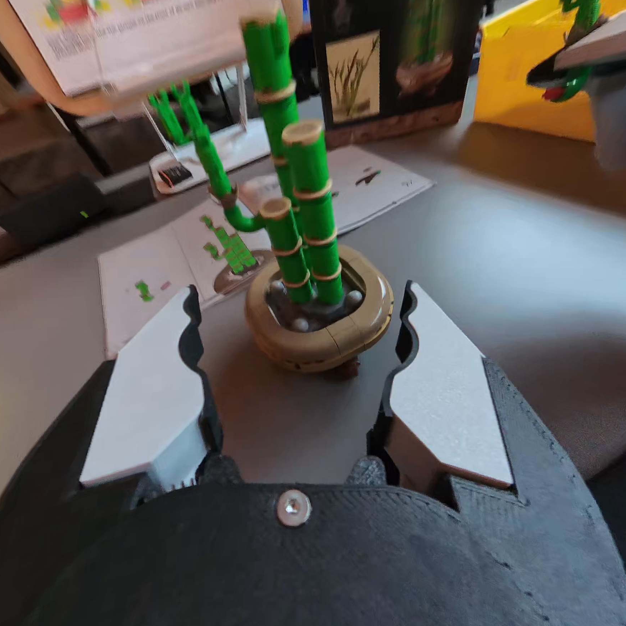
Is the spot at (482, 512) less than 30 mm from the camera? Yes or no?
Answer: No
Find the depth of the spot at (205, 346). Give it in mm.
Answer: Approximately 248 mm
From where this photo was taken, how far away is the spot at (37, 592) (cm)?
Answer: Approximately 4.4 cm
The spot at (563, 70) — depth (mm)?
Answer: Approximately 133 mm
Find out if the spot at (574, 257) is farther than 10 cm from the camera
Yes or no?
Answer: Yes
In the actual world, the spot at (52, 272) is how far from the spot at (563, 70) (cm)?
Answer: Approximately 50.3 cm
